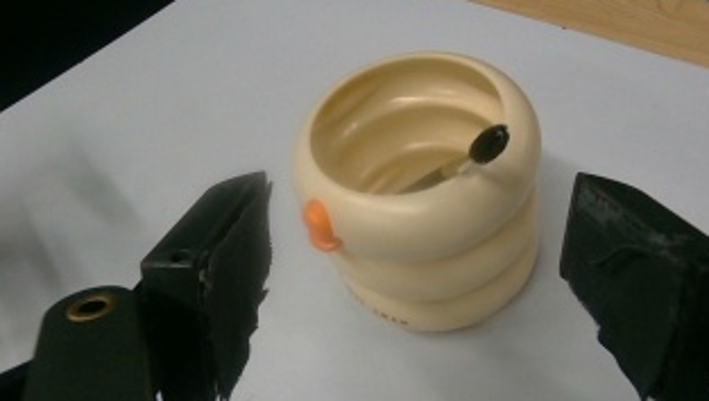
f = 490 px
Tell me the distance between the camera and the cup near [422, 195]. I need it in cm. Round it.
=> Around 17 centimetres
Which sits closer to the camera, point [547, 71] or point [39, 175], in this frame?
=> Point [547, 71]
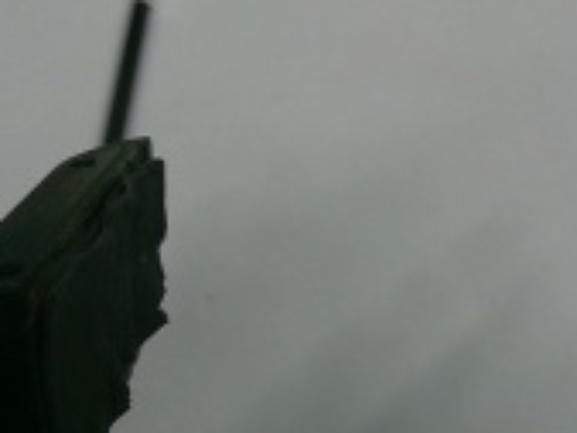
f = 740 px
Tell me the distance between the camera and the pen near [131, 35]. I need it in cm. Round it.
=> Around 23 centimetres
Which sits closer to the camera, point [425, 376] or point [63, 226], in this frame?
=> Point [63, 226]
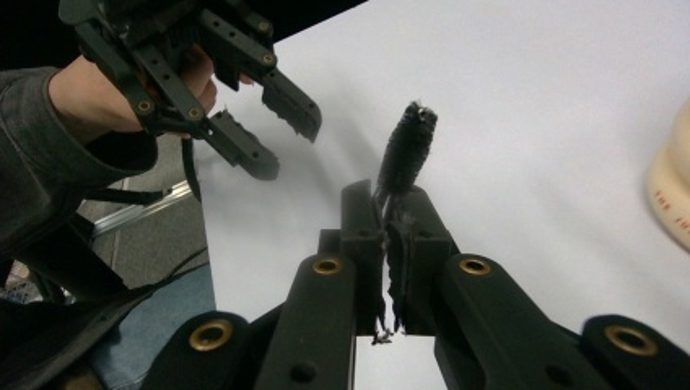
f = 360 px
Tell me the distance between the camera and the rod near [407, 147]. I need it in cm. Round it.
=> Around 9 centimetres
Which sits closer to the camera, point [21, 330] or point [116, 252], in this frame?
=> Point [21, 330]
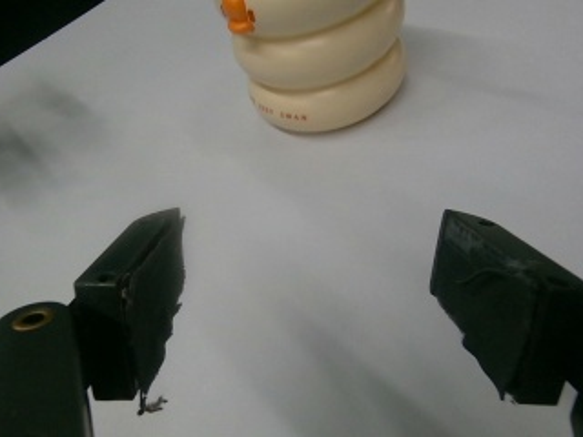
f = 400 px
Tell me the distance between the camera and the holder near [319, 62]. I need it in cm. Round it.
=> Around 21 centimetres
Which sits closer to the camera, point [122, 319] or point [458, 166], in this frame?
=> Point [122, 319]
